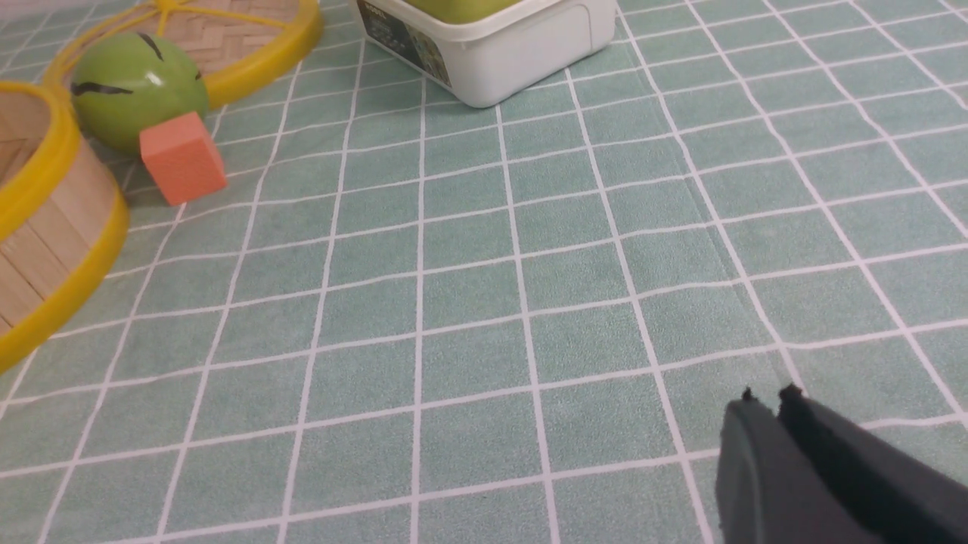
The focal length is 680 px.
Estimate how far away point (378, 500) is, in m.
0.25
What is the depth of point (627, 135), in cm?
38.6
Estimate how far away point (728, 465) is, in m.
0.10
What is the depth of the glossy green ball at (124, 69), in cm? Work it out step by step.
Actual span: about 5.9 cm
Endpoints: (106, 38), (155, 124)
Apparent span = sqrt((155 - 106)^2 + (124 - 38)^2) = 99 px
Depth = focal length * actual span / apparent span = 680 * 5.9 / 99 = 40.5 cm
